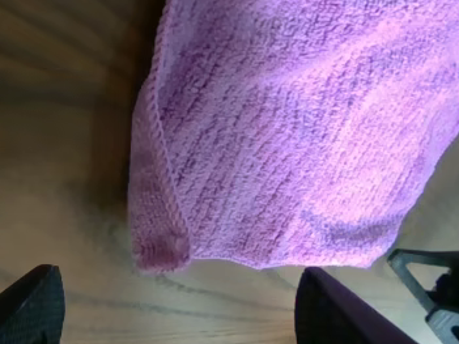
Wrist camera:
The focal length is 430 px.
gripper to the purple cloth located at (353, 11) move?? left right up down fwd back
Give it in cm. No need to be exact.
right by 7 cm, up by 4 cm, forward by 11 cm
